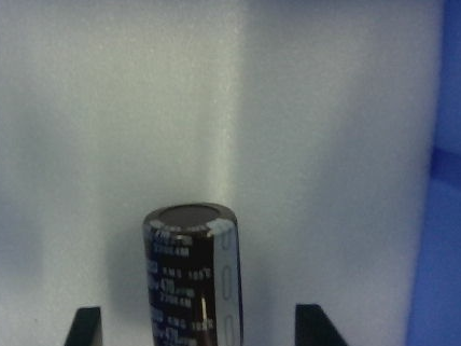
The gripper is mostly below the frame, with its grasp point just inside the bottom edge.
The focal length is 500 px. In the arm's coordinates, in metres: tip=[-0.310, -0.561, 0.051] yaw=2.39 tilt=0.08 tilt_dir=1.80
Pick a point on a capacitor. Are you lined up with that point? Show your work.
Capacitor: pixel (192, 238)
Going straight down, the gripper lands at: (197, 330)
Error right in the picture ≈ -0.002 m
Error up in the picture ≈ 0.031 m
Picture right, in the arm's axes = (cos(yaw), sin(yaw)) = (cos(2.39), sin(2.39)) = (-0.731, 0.683)
Picture up, in the arm's axes = (-sin(yaw), cos(yaw)) = (-0.683, -0.731)
Move = error right · picture right + error up · picture up = -0.002 · (-0.731, 0.683) + 0.031 · (-0.683, -0.731) = (-0.020, -0.024) m
New position = tip + move = (-0.310, -0.561) + (-0.020, -0.024) = (-0.330, -0.585) m
Distance to move = √((-0.020)² + (-0.024)²) = 0.031 m
Lined up (within 0.02 m)? 0.031 ≥ 0.02, so no
